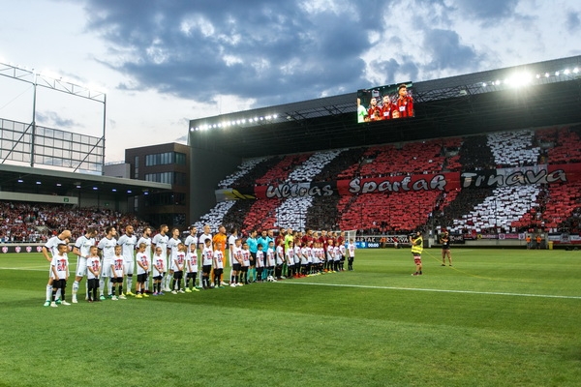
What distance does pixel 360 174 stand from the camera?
2329 inches

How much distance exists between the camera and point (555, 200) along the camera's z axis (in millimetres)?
46281

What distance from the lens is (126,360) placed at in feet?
22.9

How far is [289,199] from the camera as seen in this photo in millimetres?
61969

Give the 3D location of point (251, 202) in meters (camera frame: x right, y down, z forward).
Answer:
(-5.13, 1.20, 63.66)

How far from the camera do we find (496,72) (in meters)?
43.8

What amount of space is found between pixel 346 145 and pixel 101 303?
5549 centimetres

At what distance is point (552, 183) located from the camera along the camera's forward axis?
4884 centimetres

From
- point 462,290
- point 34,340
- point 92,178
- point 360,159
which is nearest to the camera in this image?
point 34,340

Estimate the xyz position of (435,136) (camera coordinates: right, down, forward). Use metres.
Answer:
(18.06, -7.07, 60.69)

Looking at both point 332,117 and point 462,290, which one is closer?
point 462,290

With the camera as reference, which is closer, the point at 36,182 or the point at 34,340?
the point at 34,340

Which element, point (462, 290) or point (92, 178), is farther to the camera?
point (92, 178)

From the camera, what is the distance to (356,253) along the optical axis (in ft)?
122

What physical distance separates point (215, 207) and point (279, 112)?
18028mm

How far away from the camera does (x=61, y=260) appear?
12.5 meters

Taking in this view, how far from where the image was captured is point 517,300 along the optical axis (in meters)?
12.5

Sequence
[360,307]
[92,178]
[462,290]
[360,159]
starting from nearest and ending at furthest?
1. [360,307]
2. [462,290]
3. [92,178]
4. [360,159]

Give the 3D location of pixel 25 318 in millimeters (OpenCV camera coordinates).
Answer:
(-5656, 2678, 10391)

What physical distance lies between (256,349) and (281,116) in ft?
159

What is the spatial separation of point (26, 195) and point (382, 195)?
3894 centimetres

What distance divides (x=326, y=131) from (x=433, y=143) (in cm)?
1324

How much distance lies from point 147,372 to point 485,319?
22.5ft
